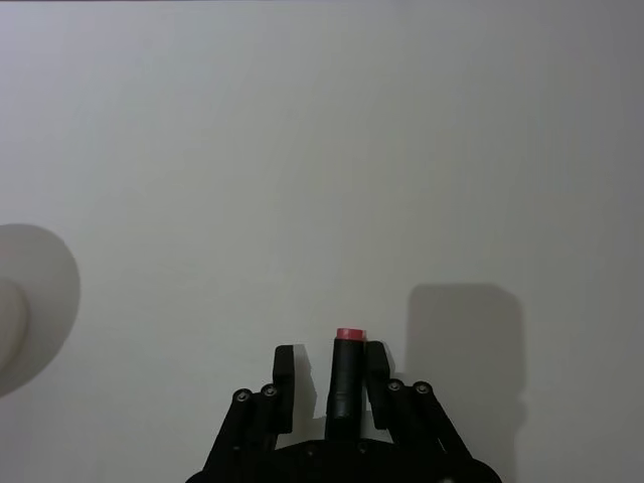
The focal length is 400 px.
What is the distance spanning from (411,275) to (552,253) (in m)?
0.081

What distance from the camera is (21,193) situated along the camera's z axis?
0.806 ft

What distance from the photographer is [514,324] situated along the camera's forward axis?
21.3cm

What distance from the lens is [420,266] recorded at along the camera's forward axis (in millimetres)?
224

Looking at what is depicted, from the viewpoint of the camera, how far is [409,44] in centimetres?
26.5

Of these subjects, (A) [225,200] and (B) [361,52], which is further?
(B) [361,52]

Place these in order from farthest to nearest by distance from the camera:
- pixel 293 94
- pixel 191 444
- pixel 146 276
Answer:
pixel 293 94, pixel 146 276, pixel 191 444

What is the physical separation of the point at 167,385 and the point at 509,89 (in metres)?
0.271

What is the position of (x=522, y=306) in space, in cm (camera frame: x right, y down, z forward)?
(11.1, 3.5, 21.5)

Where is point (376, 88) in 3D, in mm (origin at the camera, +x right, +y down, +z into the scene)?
(37, -100, 257)

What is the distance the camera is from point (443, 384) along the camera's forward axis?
207mm

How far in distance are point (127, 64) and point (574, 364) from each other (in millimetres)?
334

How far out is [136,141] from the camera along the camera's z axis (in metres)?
0.254

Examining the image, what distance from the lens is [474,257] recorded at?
0.733 ft

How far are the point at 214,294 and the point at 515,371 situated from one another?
16.8 centimetres

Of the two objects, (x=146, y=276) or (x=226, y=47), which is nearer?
(x=146, y=276)

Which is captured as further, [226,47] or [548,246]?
[226,47]

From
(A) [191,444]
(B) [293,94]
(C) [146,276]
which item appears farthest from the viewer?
(B) [293,94]

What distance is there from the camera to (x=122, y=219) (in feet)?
0.782

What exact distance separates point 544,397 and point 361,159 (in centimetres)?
16.4

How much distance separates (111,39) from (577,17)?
32.0 cm

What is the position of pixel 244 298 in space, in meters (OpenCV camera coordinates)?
(-0.042, 0.032, 0.223)

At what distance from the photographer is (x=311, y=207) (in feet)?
0.774
